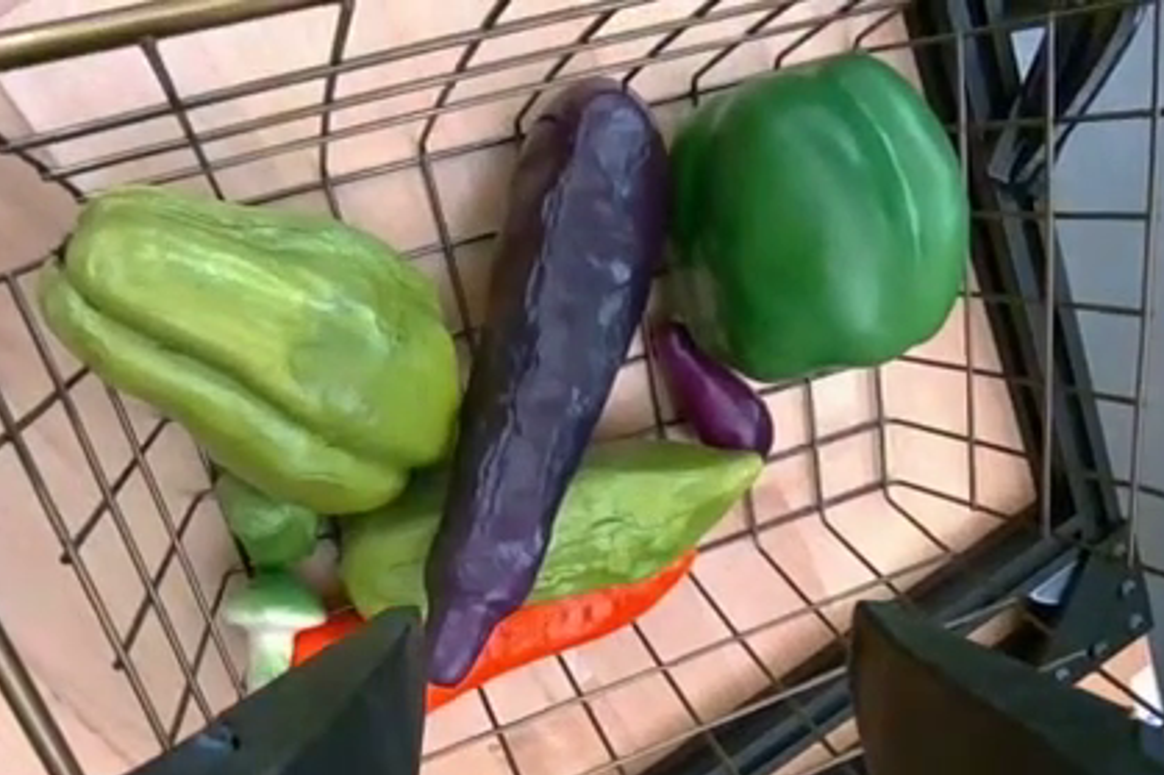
**Question:** With the gripper camera fixed, should the green pepper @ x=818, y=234 be shifted right or left to centre it horizontally?
**Answer:** left

**Question:** Should the carrot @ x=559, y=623 go down or up in the frame in order to reach the green pepper?
**Answer:** up

**Question:** Up or down in the image: which way must the carrot move to reach the purple eggplant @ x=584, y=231?
**Answer:** up

